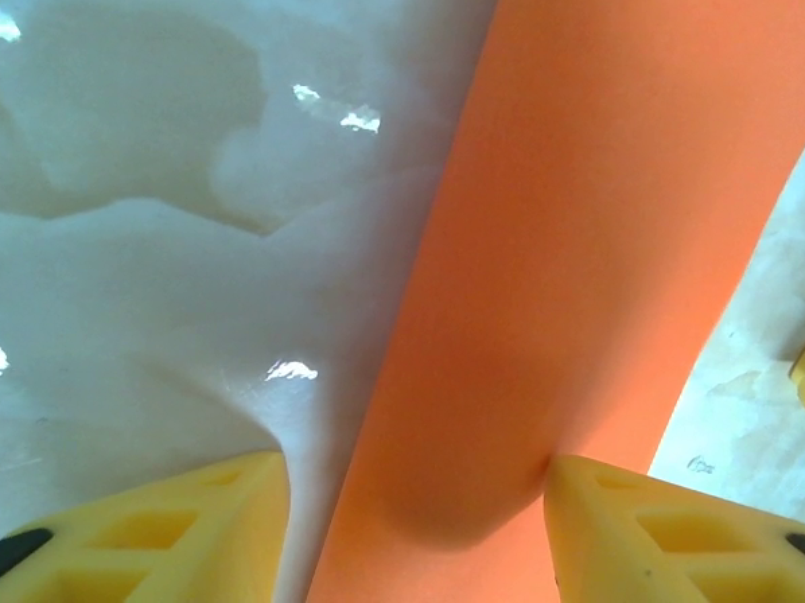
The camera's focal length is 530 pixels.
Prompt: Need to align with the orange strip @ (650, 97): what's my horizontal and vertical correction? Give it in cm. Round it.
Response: 4 right / 6 up

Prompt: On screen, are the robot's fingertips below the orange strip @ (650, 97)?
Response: yes

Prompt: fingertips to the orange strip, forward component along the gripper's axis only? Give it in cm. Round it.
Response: 2

